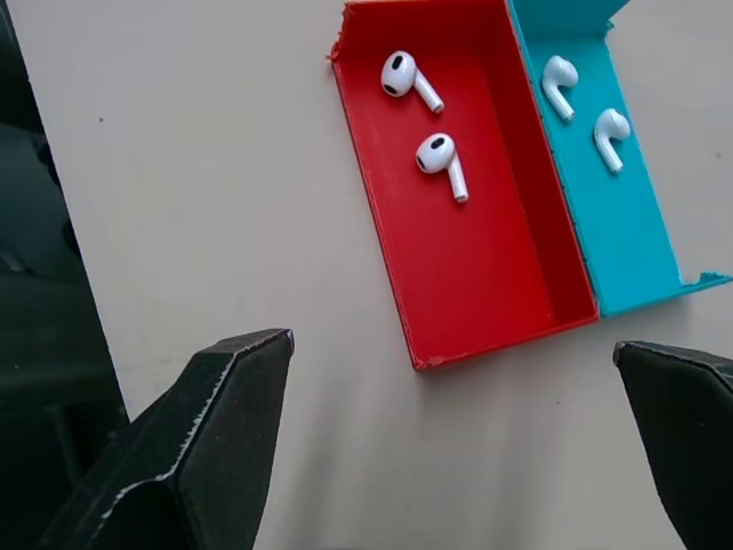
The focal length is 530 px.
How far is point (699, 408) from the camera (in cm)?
7.6
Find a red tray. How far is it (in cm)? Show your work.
Location: (487, 272)
Endpoints: (367, 192), (546, 143)
Size in the image = √((546 − 367)² + (192 − 143)²) = 186 px
Actual size ≈ 7.8 cm
Distance = focal length × actual size / size in the image = 530 × 7.8 / 186 = 22.2 cm
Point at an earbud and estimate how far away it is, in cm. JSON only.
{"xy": [401, 73], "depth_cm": 22.1}
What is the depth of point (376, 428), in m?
0.208
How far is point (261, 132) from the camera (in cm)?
21.7
